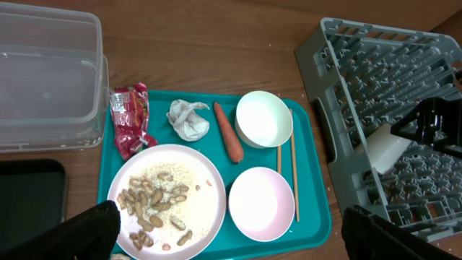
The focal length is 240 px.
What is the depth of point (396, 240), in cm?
6.6
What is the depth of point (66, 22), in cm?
36.4
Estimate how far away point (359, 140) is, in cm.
46.4
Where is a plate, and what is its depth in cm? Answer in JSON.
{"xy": [195, 188], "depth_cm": 40.8}
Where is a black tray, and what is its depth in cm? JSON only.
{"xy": [29, 195], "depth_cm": 34.0}
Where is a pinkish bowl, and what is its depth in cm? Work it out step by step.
Location: (263, 202)
Opposite edges: (261, 167), (261, 241)
Size in pixels = 241 - 167 = 74 px
True size: about 12.1 cm
Distance = focal length * true size / size in pixels = 240 * 12.1 / 74 = 39.2 cm
